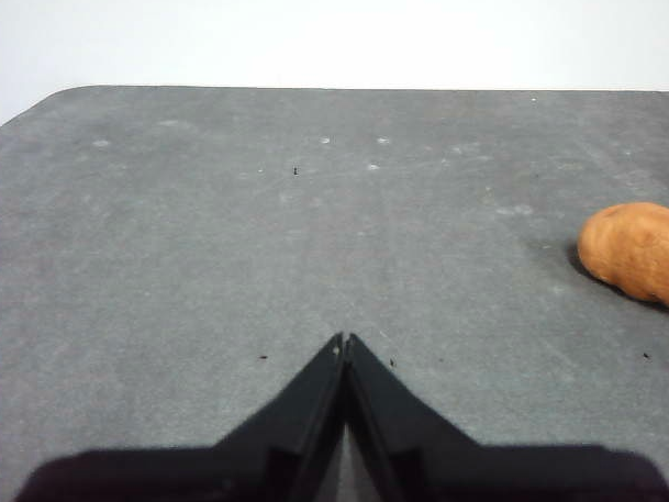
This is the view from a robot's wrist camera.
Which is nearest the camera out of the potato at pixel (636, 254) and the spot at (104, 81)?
potato at pixel (636, 254)
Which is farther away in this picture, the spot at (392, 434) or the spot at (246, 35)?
spot at (246, 35)
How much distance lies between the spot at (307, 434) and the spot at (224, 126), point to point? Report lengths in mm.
548
